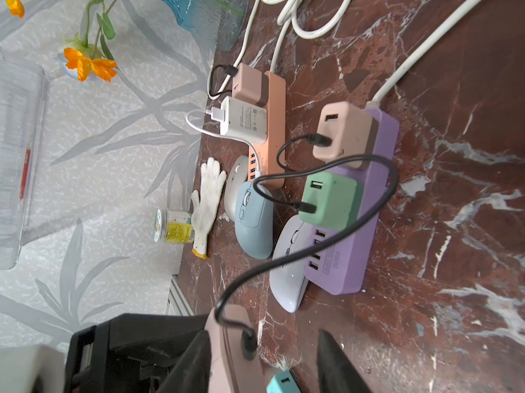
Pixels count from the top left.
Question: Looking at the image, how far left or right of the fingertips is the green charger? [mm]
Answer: right 49

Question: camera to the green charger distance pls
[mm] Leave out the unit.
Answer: 176

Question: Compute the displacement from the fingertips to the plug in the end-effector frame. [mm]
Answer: left 6; down 20; forward 11

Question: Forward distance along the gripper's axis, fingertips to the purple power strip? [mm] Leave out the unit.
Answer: 103

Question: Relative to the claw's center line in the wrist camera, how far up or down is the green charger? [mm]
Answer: up 11

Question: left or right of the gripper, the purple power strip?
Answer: right

